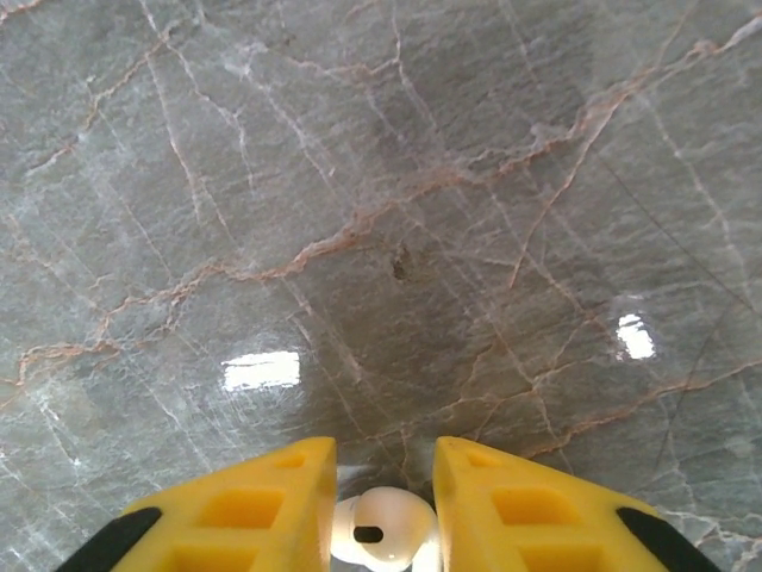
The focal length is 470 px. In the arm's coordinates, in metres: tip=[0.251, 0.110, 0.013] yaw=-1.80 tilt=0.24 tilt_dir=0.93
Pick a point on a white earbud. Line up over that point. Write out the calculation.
White earbud: pixel (381, 530)
Going straight down, the gripper lands at: (388, 454)
Error right in the image ~ 0.000 m
Error up in the image ~ -0.012 m
Image right, in the arm's axes = (cos(yaw), sin(yaw)) = (cos(-1.80), sin(-1.80)) = (-0.227, -0.974)
Image up, in the arm's axes = (-sin(yaw), cos(yaw)) = (0.974, -0.227)
Move = error right * image right + error up * image up = 0.000 * (-0.227, -0.974) + (-0.012) * (0.974, -0.227) = (-0.012, 0.003) m
New position = tip + move = (0.251, 0.110) + (-0.012, 0.003) = (0.239, 0.113) m
Length of the move = sqrt((-0.012)**2 + 0.003**2) = 0.012 m
Already lined up (within 0.02 m)? 0.012 < 0.02, so yes
